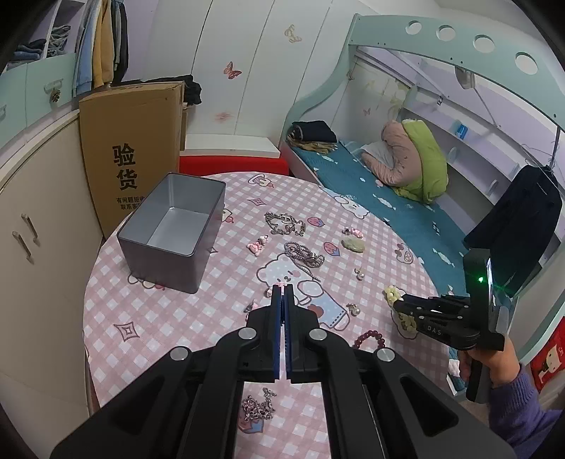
- Say how far the point at column 210, row 326 is from the point at column 198, row 170. Answer in metres.
- roughly 1.223m
- Please tell me whether the point at column 226, row 228 or the point at column 219, row 151 is farther from the camera.
- the point at column 219, row 151
- farther from camera: the point at column 210, row 326 or the point at column 262, row 67?
- the point at column 262, row 67
- Check which of the point at column 409, row 240 and the point at column 353, row 150 is farther from the camera.
- the point at column 353, row 150
- Camera distance of the point at column 198, row 170 in metres?
- roughly 1.231m
